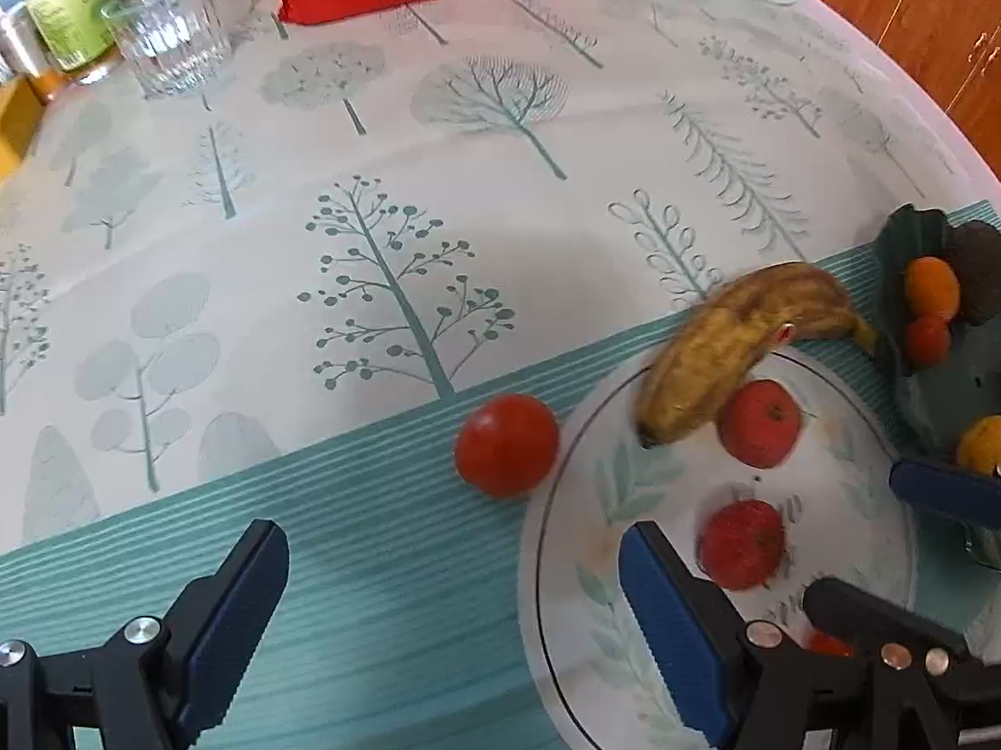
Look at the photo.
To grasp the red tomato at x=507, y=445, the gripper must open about 3.3 centimeters.
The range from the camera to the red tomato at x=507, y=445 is 16.4 centimeters.
